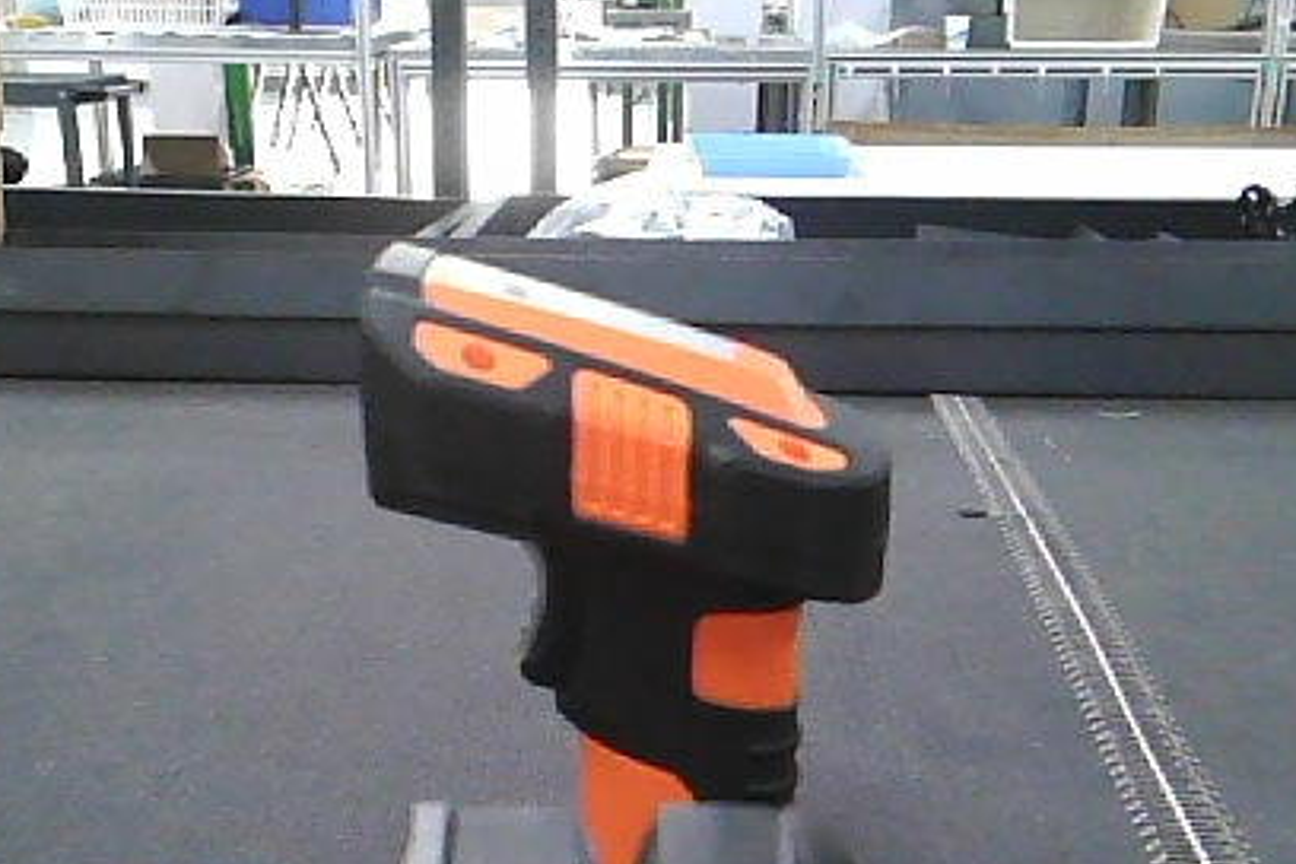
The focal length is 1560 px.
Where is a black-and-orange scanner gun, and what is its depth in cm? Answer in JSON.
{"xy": [697, 497], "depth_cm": 26.9}
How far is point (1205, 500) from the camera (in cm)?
72.3
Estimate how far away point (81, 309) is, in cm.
92.4
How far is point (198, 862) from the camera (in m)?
0.439
